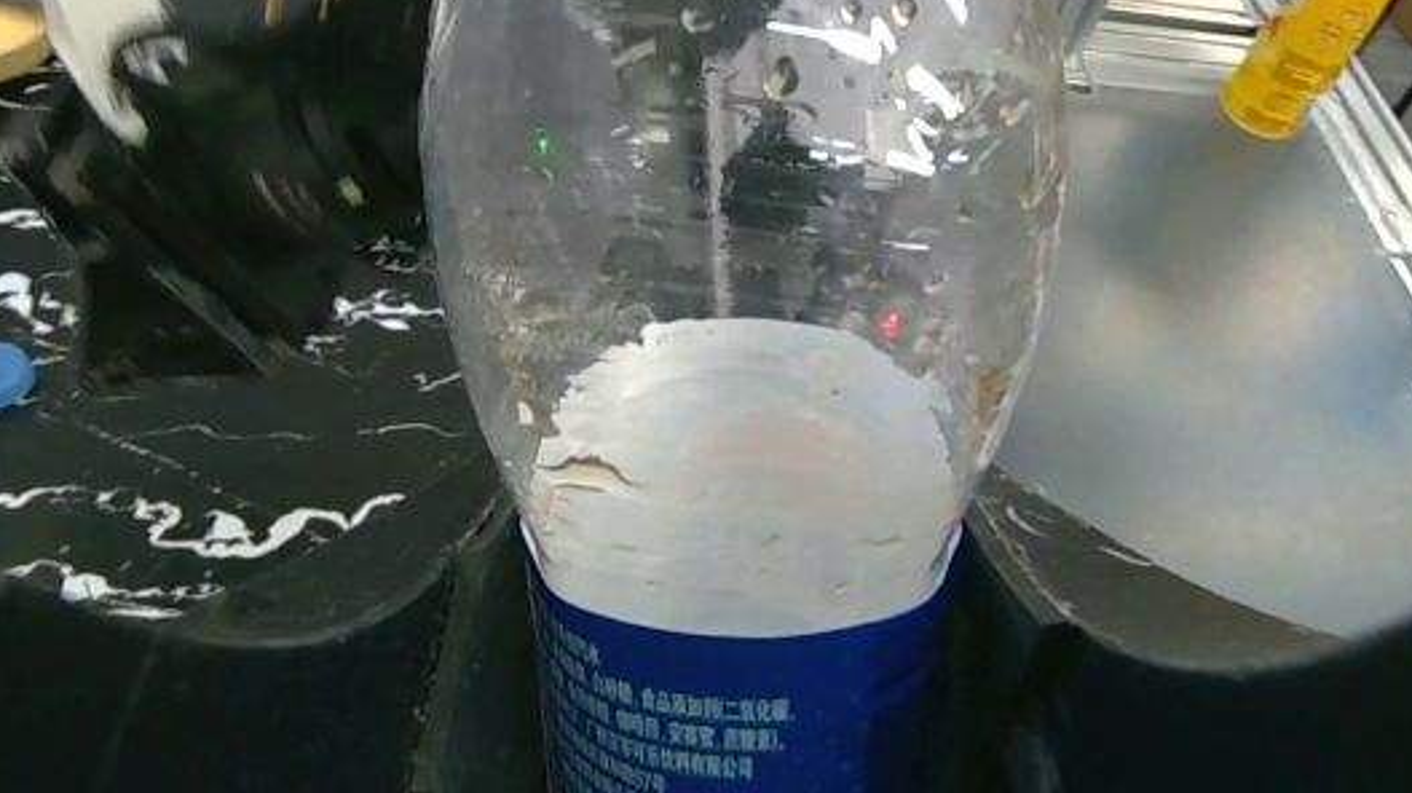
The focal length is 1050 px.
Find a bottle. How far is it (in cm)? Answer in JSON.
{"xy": [746, 95], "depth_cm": 7.4}
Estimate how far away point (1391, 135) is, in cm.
86.9
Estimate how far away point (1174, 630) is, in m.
0.07
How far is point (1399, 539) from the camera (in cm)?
61.1
